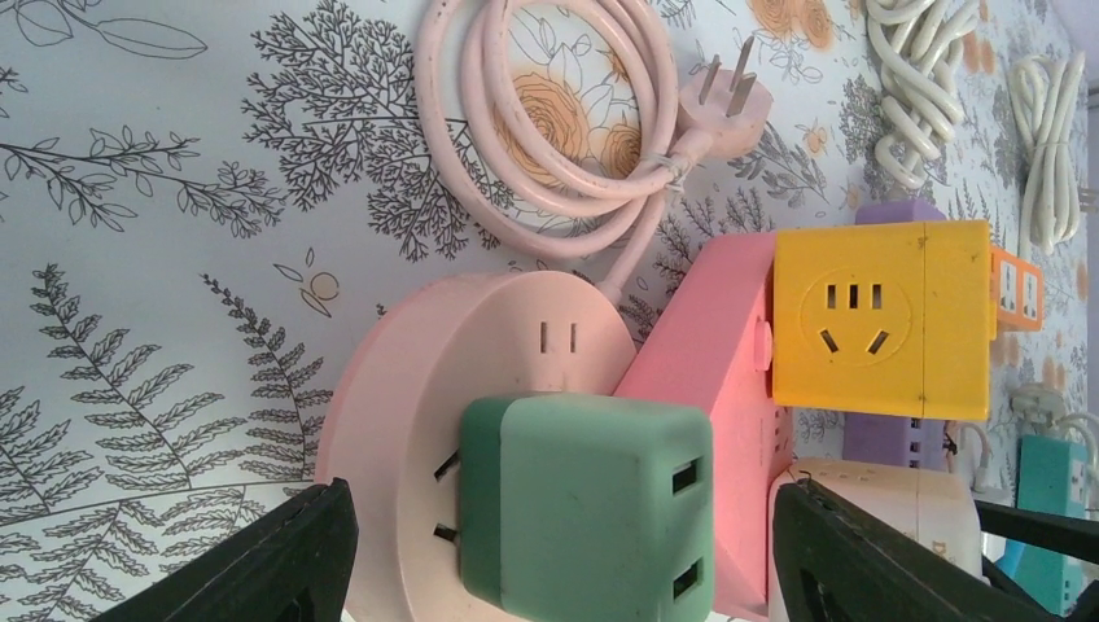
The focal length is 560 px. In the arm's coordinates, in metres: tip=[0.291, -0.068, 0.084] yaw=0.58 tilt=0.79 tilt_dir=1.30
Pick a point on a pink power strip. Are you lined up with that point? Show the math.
Pink power strip: at (700, 366)
Spot straight below the gripper: (562, 512)
Gap right in the picture ≈ 0.066 m
Gap up in the picture ≈ 0.022 m
Picture right, in the arm's axes = (cos(yaw), sin(yaw)) = (cos(0.58), sin(0.58)) = (0.836, 0.548)
Picture up, in the arm's axes = (-sin(yaw), cos(yaw)) = (-0.548, 0.836)
Move = gap right · picture right + gap up · picture up = 0.066 · (0.836, 0.548) + 0.022 · (-0.548, 0.836) = (0.043, 0.055) m
Target = tip + move = (0.291, -0.068) + (0.043, 0.055) = (0.334, -0.013) m
Distance to move = √(0.043² + 0.055²) = 0.070 m
Lined up (within 0.02 m)? 0.070 ≥ 0.02, so no
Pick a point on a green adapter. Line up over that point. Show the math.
Green adapter: at (585, 476)
Spot straight below the gripper: (562, 512)
Gap right in the picture ≈ 0.000 m
Gap up in the picture ≈ 0.007 m
Picture right, in the arm's axes = (cos(yaw), sin(yaw)) = (cos(0.58), sin(0.58)) = (0.836, 0.548)
Picture up, in the arm's axes = (-sin(yaw), cos(yaw)) = (-0.548, 0.836)
Move = gap right · picture right + gap up · picture up = 0.000 · (0.836, 0.548) + 0.007 · (-0.548, 0.836) = (-0.004, 0.006) m
Target = tip + move = (0.291, -0.068) + (-0.004, 0.006) = (0.287, -0.062) m
Distance to move = √((-0.004)² + 0.006²) = 0.007 m
Lined up already (within 0.02 m)? 0.007 < 0.02, so yes
